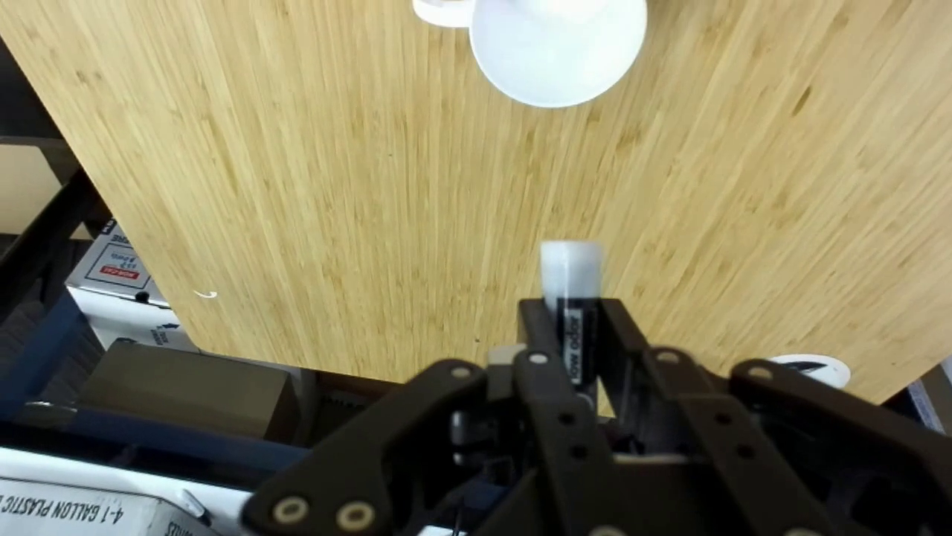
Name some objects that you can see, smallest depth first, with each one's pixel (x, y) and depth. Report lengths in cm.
white mug: [543, 53]; 23.3 cm
white cardboard box: [224, 505]; 71.8 cm
white cardboard box: [117, 297]; 75.9 cm
brown cardboard box: [204, 392]; 82.5 cm

